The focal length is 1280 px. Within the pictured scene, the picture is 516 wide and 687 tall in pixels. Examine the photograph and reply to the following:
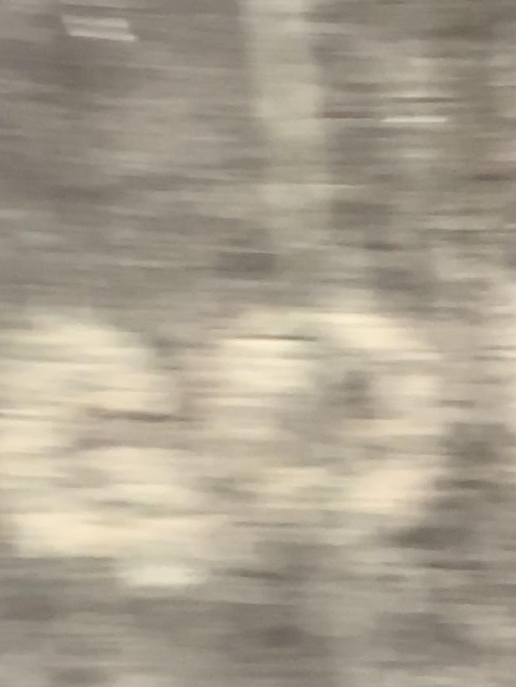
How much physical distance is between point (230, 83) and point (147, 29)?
16 centimetres

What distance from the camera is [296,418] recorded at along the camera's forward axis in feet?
6.52

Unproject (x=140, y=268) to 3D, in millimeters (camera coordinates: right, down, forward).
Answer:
(-181, -115, 2046)

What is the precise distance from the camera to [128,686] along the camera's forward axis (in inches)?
77.9

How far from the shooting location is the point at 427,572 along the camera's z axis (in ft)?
6.36

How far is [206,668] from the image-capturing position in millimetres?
1963

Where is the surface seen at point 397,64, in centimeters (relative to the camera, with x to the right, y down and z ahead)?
(22, -43, 203)

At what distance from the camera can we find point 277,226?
2023mm

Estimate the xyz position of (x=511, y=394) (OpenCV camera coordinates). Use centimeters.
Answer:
(39, 8, 196)

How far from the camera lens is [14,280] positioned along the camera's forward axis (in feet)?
6.80

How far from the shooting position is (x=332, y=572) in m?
1.95

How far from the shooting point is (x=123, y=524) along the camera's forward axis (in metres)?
2.01

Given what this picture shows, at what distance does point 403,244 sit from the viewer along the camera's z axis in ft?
6.56
